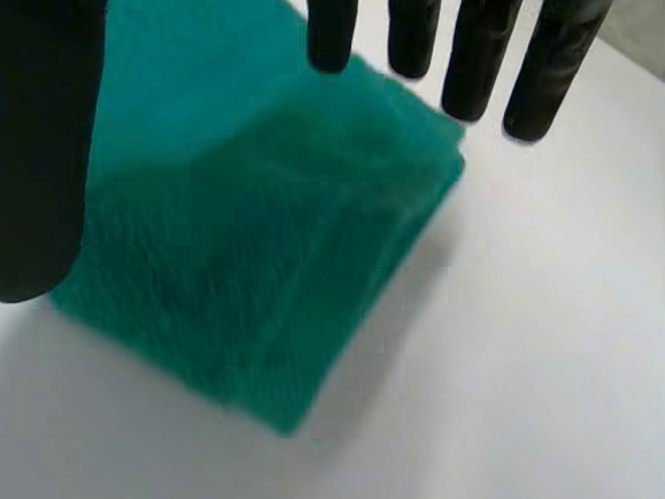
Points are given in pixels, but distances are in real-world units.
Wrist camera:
How far apart, point to point, are the point at (587, 113) and the point at (616, 43)? about 23.6 cm
How far apart, point to point, are the point at (654, 102) and the point at (589, 71)? about 7.5 cm
How far apart, point to point, are the point at (650, 46) and the point at (597, 52)? about 8.0 cm
The point at (613, 62): less than 20 cm from camera? no
